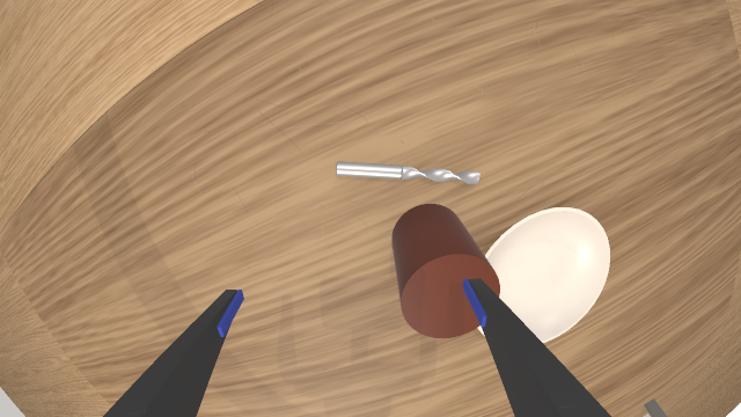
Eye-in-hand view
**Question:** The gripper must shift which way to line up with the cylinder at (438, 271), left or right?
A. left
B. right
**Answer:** B. right

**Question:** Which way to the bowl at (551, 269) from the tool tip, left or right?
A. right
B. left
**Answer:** A. right

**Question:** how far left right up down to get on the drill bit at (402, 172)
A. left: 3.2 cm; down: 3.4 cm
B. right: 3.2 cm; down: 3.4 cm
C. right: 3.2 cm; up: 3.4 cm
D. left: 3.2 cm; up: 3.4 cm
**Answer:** C. right: 3.2 cm; up: 3.4 cm

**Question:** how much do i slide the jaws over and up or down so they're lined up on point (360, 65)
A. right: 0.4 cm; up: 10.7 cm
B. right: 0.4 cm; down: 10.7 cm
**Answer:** A. right: 0.4 cm; up: 10.7 cm

